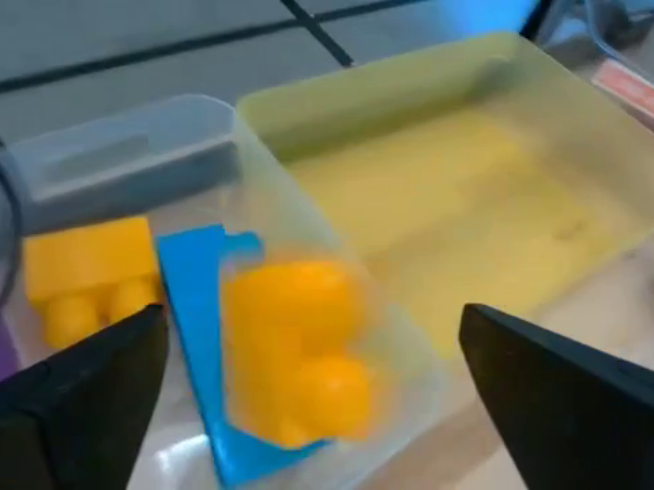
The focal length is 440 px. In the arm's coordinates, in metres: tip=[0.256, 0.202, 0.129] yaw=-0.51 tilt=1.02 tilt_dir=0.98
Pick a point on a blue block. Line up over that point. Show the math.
Blue block: at (200, 294)
Spot straight below the gripper: (289, 412)
Offset right in the picture ≈ -0.040 m
Offset up in the picture ≈ 0.065 m
Picture right, in the arm's axes = (cos(yaw), sin(yaw)) = (cos(-0.51), sin(-0.51)) = (0.873, -0.488)
Picture up, in the arm's axes = (-sin(yaw), cos(yaw)) = (0.488, 0.873)
Move = offset right × picture right + offset up × picture up = -0.040 × (0.873, -0.488) + 0.065 × (0.488, 0.873) = (-0.003, 0.076) m
Goal = tip + move = (0.256, 0.202) + (-0.003, 0.076) = (0.253, 0.278) m
Length of the move = √((-0.003)² + 0.076²) = 0.076 m
Lined up to begin with (within 0.02 m)? 0.076 ≥ 0.02, so no
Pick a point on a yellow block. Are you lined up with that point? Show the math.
Yellow block: at (89, 272)
Spot straight below the gripper: (289, 412)
Offset right in the picture ≈ -0.096 m
Offset up in the picture ≈ 0.073 m
Picture right, in the arm's axes = (cos(yaw), sin(yaw)) = (cos(-0.51), sin(-0.51)) = (0.873, -0.488)
Picture up, in the arm's axes = (-sin(yaw), cos(yaw)) = (0.488, 0.873)
Move = offset right × picture right + offset up × picture up = -0.096 × (0.873, -0.488) + 0.073 × (0.488, 0.873) = (-0.048, 0.111) m
Goal = tip + move = (0.256, 0.202) + (-0.048, 0.111) = (0.208, 0.313) m
Length of the move = √((-0.048)² + 0.111²) = 0.121 m
Lined up (within 0.02 m)? 0.121 ≥ 0.02, so no
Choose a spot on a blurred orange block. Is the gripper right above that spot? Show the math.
Blurred orange block: at (293, 350)
Spot straight below the gripper: (289, 412)
Offset right in the picture ≈ 0.001 m
Offset up in the picture ≈ 0.021 m
Picture right, in the arm's axes = (cos(yaw), sin(yaw)) = (cos(-0.51), sin(-0.51)) = (0.873, -0.488)
Picture up, in the arm's axes = (-sin(yaw), cos(yaw)) = (0.488, 0.873)
Move = offset right × picture right + offset up × picture up = 0.001 × (0.873, -0.488) + 0.021 × (0.488, 0.873) = (0.011, 0.018) m
Goal = tip + move = (0.256, 0.202) + (0.011, 0.018) = (0.267, 0.220) m
Length of the move = √(0.011² + 0.018²) = 0.021 m
Lined up (within 0.02 m)? 0.021 ≥ 0.02, so no
